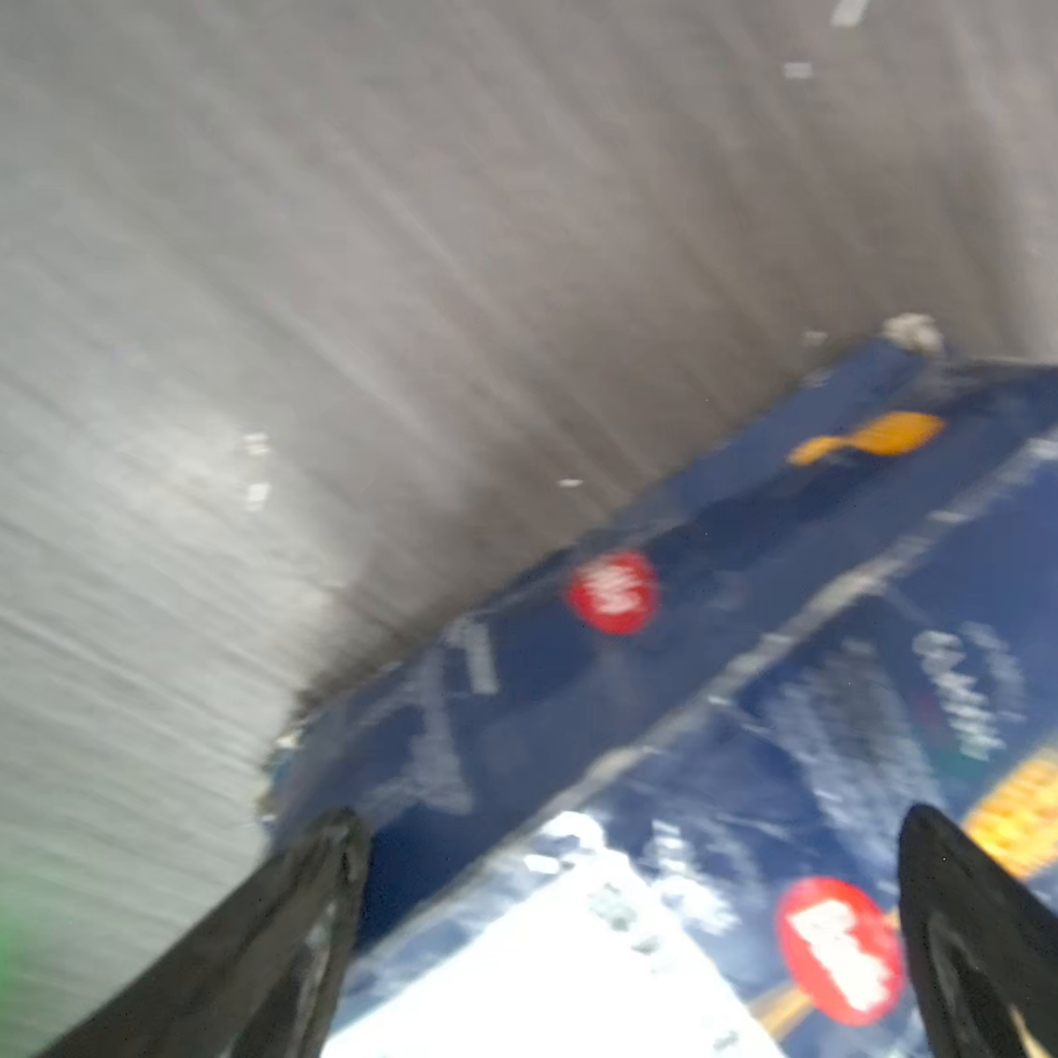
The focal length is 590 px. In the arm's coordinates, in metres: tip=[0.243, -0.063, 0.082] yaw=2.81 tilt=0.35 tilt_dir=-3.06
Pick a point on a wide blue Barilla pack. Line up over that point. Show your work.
Wide blue Barilla pack: at (886, 614)
Where the gripper would land: (618, 843)
Gap right in the picture ≈ 0.048 m
Gap up in the picture ≈ 0.029 m
Picture right, in the arm's axes = (cos(yaw), sin(yaw)) = (cos(2.81), sin(2.81)) = (-0.946, 0.326)
Picture up, in the arm's axes = (-sin(yaw), cos(yaw)) = (-0.326, -0.946)
Move = gap right × picture right + gap up × picture up = 0.048 × (-0.946, 0.326) + 0.029 × (-0.326, -0.946) = (-0.055, -0.012) m
Target = tip + move = (0.243, -0.063) + (-0.055, -0.012) = (0.188, -0.075) m
Distance to move = √((-0.055)² + (-0.012)²) = 0.056 m
Lined up before the move (within 0.02 m)? 0.056 ≥ 0.02, so no
